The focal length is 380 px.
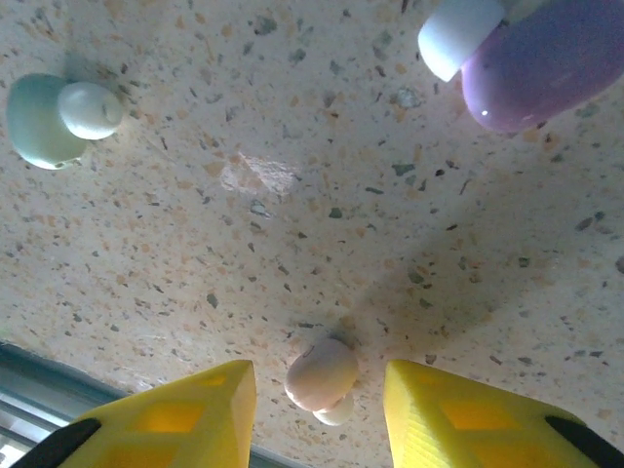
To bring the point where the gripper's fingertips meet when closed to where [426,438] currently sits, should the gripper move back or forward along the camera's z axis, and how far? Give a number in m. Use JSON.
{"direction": "back", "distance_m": 0.031}

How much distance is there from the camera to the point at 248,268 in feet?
0.330

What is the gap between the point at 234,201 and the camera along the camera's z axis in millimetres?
92

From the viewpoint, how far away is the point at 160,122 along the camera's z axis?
0.088 m

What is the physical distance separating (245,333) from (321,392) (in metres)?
0.030

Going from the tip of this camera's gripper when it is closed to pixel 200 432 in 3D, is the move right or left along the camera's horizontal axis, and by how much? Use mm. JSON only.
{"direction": "left", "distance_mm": 19}

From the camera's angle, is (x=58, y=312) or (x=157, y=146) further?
(x=58, y=312)

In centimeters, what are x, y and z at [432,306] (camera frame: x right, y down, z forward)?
(2.8, 1.6, 8.8)

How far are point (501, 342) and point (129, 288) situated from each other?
107 mm

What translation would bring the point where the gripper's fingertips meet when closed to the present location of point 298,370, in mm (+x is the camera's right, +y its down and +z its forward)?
(-5, -1, 5)

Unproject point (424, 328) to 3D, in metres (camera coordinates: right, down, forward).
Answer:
(0.027, 0.022, 0.092)

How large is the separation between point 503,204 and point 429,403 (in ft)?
0.130

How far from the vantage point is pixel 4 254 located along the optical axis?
13.3 cm

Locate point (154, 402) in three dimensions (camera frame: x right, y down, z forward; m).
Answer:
(-0.029, 0.030, 0.070)

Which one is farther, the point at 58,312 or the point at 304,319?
the point at 58,312

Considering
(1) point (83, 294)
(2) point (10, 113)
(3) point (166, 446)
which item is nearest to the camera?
(3) point (166, 446)

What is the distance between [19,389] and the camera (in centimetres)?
18.6

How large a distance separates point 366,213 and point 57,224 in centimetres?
9.6

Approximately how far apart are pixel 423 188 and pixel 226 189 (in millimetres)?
45

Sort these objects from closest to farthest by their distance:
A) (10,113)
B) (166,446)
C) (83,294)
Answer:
1. (166,446)
2. (10,113)
3. (83,294)

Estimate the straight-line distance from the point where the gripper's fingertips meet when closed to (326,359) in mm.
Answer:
6

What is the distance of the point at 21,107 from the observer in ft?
0.273

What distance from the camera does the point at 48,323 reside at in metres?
0.145

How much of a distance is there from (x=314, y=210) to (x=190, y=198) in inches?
1.28

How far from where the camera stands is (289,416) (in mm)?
125

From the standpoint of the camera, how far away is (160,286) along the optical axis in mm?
114

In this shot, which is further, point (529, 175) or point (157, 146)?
point (157, 146)
